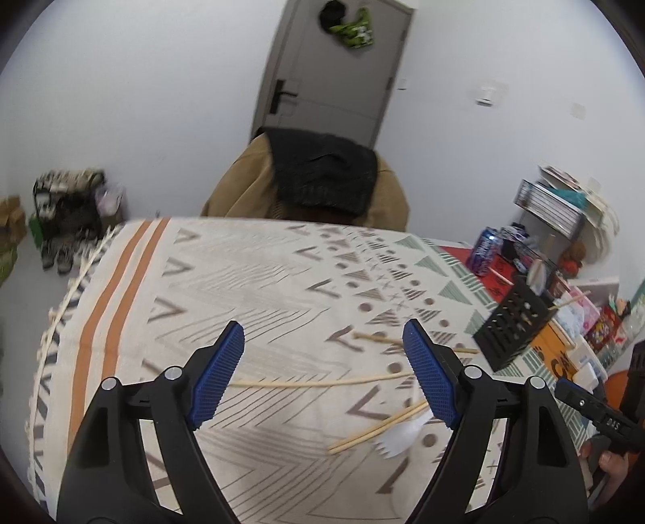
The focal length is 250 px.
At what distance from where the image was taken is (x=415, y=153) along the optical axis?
4.321 feet

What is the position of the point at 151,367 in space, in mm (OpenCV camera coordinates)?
(-155, 99, 169)

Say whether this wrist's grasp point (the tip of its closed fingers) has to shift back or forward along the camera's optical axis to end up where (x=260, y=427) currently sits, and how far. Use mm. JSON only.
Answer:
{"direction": "forward", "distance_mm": 33}

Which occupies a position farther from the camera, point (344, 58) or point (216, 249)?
point (344, 58)

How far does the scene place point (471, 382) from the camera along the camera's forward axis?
2.44 inches

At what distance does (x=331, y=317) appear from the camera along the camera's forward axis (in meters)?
0.292

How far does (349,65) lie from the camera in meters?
1.274

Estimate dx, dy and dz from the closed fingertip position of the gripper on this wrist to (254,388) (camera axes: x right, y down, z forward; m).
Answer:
(-0.060, 0.080, 0.062)

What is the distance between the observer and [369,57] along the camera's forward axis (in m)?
1.260

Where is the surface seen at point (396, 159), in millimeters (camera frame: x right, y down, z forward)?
(482, -645, 1481)

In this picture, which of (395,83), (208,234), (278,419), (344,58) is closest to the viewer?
(278,419)

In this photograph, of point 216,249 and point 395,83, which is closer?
point 216,249

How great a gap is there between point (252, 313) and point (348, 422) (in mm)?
154

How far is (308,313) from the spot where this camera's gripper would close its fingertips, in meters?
0.160

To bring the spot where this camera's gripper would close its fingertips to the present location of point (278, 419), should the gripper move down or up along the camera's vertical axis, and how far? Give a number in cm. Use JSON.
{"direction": "down", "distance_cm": 10.0}

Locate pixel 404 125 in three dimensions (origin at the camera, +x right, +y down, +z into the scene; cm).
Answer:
(52.8, -85.3, 137.7)

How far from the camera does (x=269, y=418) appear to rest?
6.80 inches

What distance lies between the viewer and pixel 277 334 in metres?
0.250

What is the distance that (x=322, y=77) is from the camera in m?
1.283

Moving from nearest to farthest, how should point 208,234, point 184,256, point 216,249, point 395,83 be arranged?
point 184,256 < point 216,249 < point 208,234 < point 395,83

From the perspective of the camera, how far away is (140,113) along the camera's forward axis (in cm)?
100.9

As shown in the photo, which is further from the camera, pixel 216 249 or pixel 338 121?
pixel 338 121

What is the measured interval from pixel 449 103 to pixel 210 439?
1.521 metres

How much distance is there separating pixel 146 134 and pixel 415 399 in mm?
1742

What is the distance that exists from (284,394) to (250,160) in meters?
0.486

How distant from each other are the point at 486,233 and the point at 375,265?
0.307 m

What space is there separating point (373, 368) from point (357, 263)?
200 millimetres
